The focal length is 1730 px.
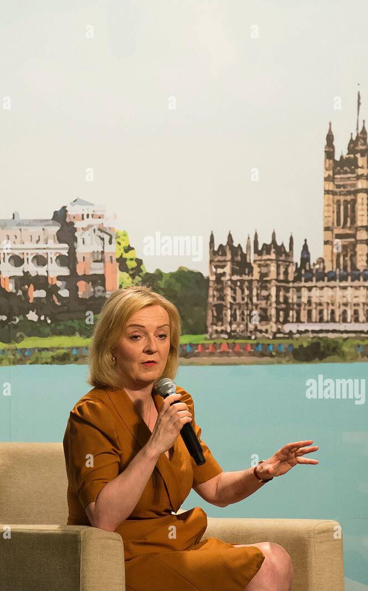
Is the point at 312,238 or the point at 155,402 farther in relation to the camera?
the point at 312,238

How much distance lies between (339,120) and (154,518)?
10.4ft

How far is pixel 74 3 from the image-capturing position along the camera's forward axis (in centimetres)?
720

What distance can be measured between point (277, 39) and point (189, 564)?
3454mm

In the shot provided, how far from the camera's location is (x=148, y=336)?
15.5 feet

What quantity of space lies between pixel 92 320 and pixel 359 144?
1350 millimetres

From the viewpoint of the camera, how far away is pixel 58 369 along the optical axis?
23.8 ft

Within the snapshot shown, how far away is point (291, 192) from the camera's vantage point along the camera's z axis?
7.34m

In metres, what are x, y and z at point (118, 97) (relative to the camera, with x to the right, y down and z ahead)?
(-0.27, -0.83, 7.22)

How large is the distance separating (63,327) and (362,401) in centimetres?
130

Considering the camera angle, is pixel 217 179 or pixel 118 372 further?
pixel 217 179

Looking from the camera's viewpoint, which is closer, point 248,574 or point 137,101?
point 248,574

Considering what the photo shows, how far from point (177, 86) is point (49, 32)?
57 centimetres

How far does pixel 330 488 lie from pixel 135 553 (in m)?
2.99

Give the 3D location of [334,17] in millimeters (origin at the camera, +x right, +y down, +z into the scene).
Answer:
(640, -1182, 7348)

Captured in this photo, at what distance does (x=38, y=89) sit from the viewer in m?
7.17

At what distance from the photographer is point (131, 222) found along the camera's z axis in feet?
23.7

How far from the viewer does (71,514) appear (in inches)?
181

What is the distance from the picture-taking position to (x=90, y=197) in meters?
7.20

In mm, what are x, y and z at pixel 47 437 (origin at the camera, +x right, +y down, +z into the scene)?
(-565, 588, 7193)

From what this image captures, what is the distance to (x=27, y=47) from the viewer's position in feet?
23.5
